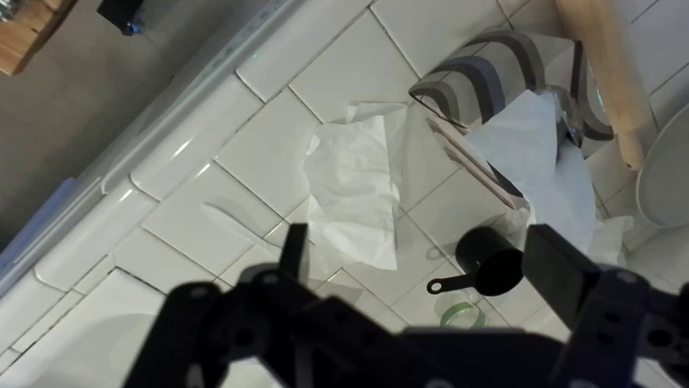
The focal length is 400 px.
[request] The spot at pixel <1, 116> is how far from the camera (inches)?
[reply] 46.4 inches
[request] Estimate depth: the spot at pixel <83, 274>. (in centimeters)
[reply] 45.3 centimeters
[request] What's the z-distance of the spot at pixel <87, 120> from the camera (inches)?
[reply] 48.7 inches
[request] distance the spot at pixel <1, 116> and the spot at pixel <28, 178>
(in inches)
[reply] 7.9 inches
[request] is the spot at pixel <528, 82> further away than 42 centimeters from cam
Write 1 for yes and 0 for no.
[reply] 0
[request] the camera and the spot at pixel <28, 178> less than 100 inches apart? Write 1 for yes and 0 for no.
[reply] 1
